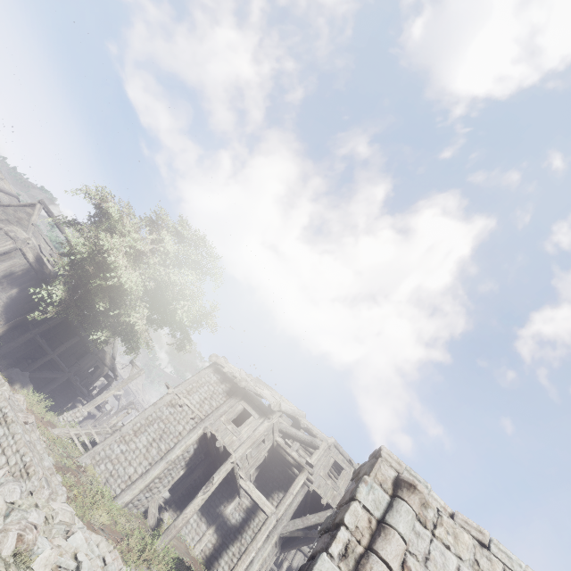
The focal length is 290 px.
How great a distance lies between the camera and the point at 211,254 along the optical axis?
1884 cm

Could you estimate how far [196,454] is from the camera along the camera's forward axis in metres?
14.8

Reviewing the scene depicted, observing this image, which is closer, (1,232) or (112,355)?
(1,232)

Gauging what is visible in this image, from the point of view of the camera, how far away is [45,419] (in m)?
14.2

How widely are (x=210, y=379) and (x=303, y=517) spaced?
907cm

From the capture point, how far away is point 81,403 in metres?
35.7

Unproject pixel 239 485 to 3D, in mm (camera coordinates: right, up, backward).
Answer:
(-2401, -10469, -14922)

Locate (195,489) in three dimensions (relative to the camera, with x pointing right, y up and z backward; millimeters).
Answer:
(-5099, -11592, -16234)

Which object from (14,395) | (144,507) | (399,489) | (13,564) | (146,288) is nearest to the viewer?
(13,564)

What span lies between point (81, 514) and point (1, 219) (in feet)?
73.0

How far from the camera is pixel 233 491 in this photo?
16.3 metres

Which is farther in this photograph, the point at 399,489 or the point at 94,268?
the point at 94,268

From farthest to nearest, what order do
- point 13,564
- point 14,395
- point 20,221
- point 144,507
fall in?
point 20,221, point 144,507, point 14,395, point 13,564

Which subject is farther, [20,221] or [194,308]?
[20,221]

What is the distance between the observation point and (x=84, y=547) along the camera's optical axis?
6570 mm

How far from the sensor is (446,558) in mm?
6191

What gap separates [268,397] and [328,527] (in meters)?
9.57

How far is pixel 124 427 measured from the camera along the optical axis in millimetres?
13930

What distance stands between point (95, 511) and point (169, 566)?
3152 mm

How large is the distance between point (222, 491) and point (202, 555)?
8.98 ft

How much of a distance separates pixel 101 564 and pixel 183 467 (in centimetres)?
838

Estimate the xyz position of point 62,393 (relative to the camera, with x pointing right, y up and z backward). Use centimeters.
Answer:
(-1945, -936, -2484)

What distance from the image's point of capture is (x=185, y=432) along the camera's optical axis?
1405 centimetres
